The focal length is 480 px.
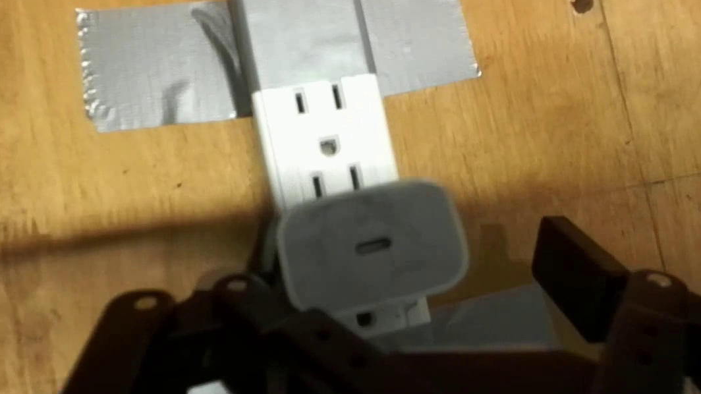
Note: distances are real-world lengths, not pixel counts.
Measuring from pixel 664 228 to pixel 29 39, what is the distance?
25.7 centimetres

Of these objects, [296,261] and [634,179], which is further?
[634,179]

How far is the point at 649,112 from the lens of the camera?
0.206 meters

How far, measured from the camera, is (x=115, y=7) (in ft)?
0.603

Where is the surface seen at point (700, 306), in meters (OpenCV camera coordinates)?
(0.089, 0.028, 0.125)

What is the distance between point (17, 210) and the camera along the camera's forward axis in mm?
170

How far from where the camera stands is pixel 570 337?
0.189 meters

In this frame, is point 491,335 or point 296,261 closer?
point 296,261

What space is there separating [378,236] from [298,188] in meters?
0.032

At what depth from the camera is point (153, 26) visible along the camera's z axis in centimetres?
18.4

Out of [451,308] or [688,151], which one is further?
[688,151]

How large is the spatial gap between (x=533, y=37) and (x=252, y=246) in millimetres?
142

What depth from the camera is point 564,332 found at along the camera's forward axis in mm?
189

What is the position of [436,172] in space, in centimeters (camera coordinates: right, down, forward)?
(3.4, -1.0, 19.1)

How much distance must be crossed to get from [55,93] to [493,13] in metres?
0.173

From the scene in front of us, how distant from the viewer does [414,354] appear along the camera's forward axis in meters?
0.096

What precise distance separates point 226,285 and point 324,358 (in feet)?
0.121

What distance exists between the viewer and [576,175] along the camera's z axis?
0.651 ft

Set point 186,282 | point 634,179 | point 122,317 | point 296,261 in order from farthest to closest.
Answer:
1. point 634,179
2. point 186,282
3. point 296,261
4. point 122,317

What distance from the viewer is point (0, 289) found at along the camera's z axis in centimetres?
16.5

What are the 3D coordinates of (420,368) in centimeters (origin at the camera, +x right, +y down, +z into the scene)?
(1.3, 3.2, 9.0)

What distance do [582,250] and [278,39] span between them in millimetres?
116

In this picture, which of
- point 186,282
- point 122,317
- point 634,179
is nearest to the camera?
point 122,317
